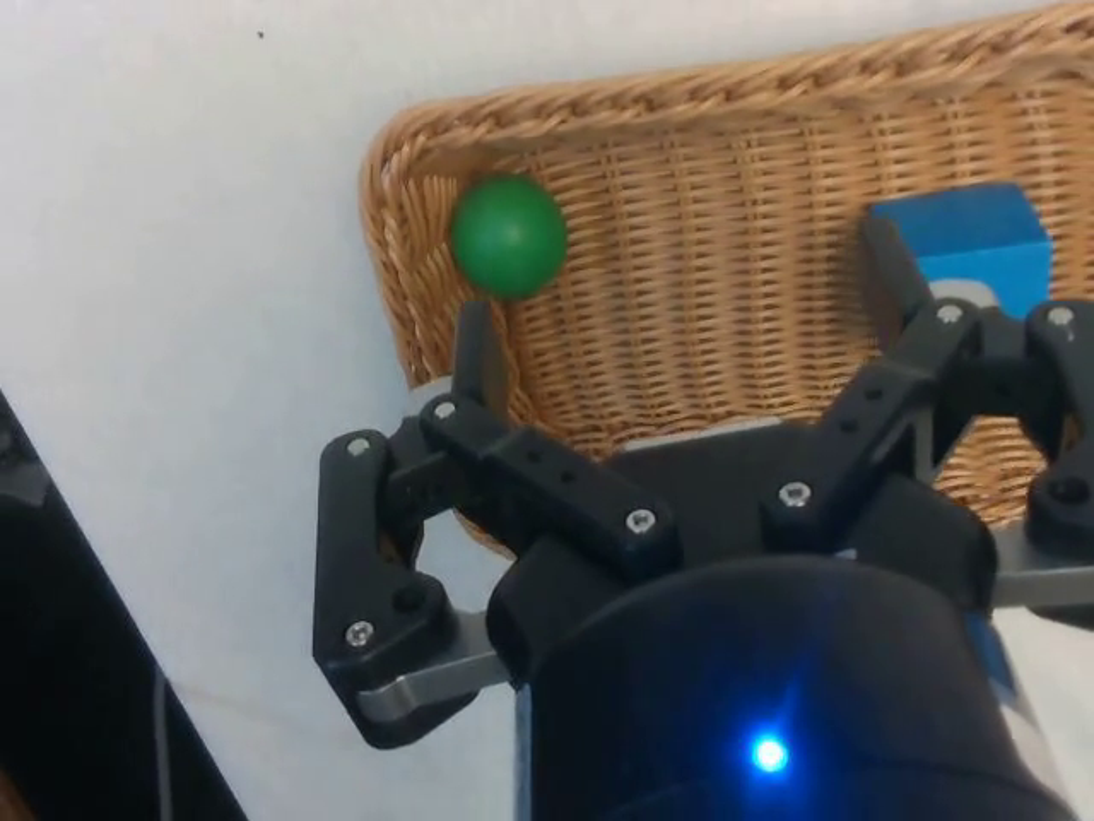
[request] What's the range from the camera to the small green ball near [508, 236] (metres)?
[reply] 0.377m
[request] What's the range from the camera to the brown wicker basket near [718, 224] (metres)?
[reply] 0.397m
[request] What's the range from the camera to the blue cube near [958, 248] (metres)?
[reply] 0.343m
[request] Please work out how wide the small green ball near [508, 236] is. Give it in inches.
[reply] 1.7in
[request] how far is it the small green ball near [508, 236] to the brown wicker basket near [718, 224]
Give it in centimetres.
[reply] 8.2cm
